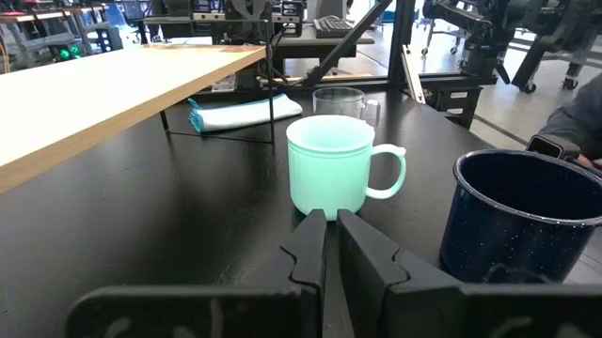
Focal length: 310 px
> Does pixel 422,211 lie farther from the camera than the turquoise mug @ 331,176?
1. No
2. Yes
2
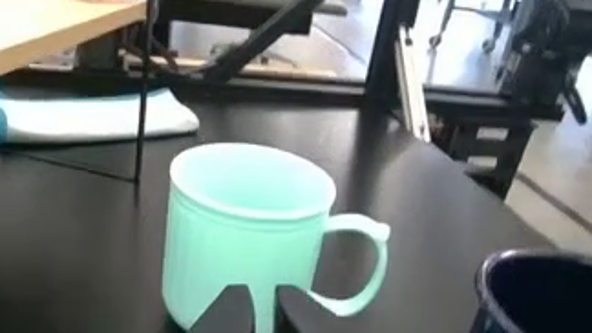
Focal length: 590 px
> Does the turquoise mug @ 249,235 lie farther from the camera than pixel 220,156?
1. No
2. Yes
1
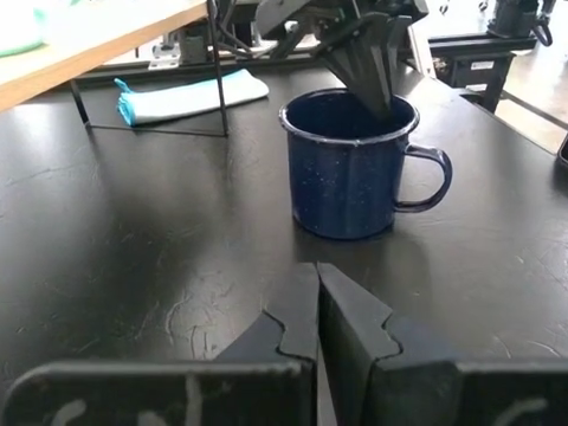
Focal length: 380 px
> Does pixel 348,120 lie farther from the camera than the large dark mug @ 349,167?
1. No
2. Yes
2
